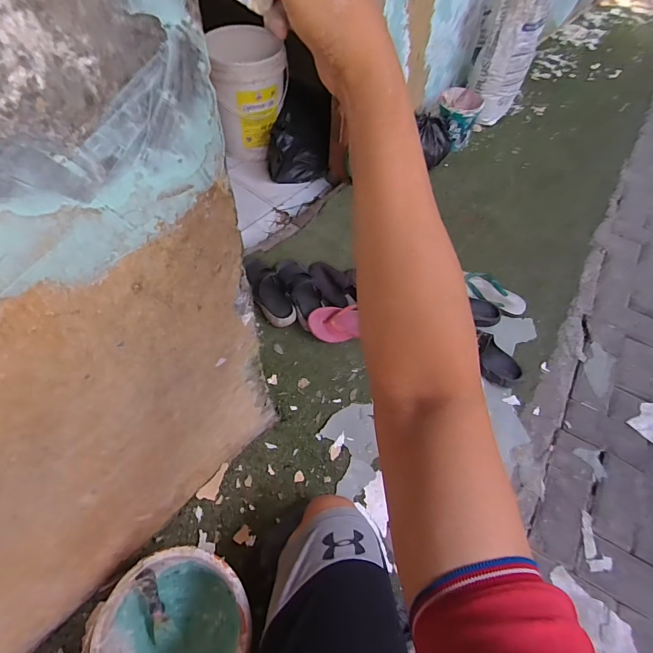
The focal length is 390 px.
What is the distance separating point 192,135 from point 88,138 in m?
0.09

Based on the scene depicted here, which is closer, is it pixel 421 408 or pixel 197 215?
pixel 421 408

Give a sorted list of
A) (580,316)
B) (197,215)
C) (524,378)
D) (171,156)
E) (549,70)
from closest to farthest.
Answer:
1. (171,156)
2. (197,215)
3. (524,378)
4. (580,316)
5. (549,70)

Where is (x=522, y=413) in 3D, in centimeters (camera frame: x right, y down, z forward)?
(52.2, 23.7, 104.6)

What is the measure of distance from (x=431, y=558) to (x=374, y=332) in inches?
6.21

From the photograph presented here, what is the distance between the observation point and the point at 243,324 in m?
0.59

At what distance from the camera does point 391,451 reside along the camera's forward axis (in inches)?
11.63

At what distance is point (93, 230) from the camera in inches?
12.41

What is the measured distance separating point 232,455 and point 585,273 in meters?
1.38

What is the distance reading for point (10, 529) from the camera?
447mm

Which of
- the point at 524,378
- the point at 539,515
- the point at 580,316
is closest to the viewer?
the point at 539,515

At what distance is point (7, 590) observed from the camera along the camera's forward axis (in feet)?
1.68

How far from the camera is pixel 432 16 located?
1.42 meters

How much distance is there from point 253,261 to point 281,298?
0.535ft

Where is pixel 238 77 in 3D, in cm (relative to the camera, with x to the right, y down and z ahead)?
(-31.6, -87.4, 139.0)

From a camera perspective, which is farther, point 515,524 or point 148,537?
point 148,537

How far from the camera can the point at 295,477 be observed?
0.89 m

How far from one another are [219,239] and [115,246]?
0.12 m

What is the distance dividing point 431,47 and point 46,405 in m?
1.79

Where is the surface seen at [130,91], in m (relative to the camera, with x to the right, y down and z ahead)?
(-0.141, -0.167, 0.280)

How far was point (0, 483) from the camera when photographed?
1.269ft

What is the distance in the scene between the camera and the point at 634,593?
2.934 feet

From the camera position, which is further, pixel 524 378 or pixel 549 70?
pixel 549 70
